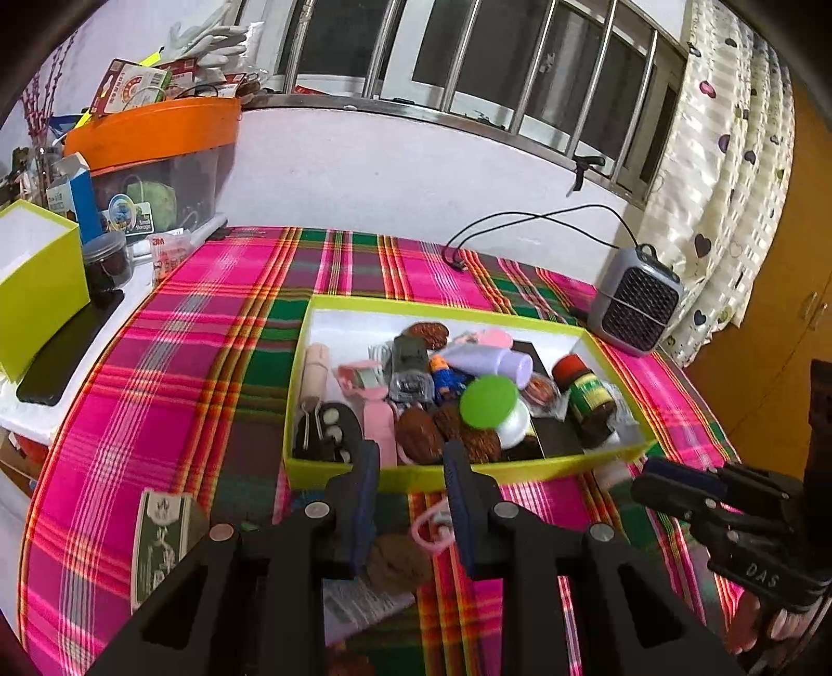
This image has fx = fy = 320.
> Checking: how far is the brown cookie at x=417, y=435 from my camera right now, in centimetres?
16.5 centimetres
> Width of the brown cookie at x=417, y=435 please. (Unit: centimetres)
2.1 centimetres
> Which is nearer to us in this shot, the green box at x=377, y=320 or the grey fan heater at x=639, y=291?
the green box
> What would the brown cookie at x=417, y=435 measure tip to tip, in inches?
1.3 inches
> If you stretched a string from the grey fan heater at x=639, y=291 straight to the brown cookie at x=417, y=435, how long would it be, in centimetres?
35.0 centimetres
